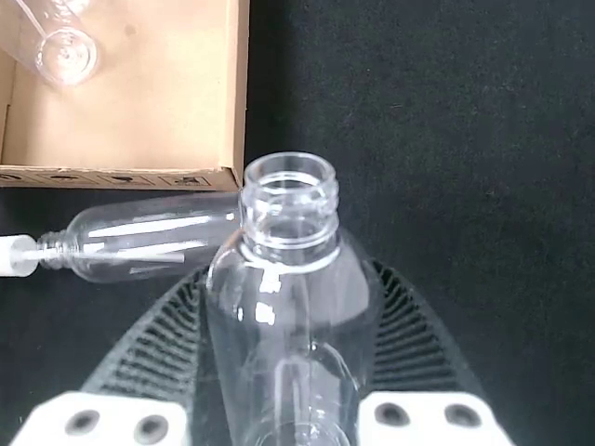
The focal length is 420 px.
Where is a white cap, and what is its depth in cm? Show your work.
Position in the image: (15, 245)
Endpoints: (19, 235), (19, 276)
Size in pixels = 276 - 235 = 41 px
True size ≈ 2.2 cm
Depth = focal length * true size / size in pixels = 420 * 2.2 / 41 = 22.5 cm
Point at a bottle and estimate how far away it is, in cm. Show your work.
Position in the image: (153, 237)
Endpoints: (115, 204), (124, 280)
Size in pixels = sqrt((124 - 115)^2 + (280 - 204)^2) = 77 px
True size ≈ 4.6 cm
Depth = focal length * true size / size in pixels = 420 * 4.6 / 77 = 25.1 cm
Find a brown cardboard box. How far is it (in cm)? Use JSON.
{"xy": [155, 120], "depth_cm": 26.6}
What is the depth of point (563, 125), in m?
0.26
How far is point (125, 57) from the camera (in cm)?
27.4
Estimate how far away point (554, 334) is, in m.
0.24
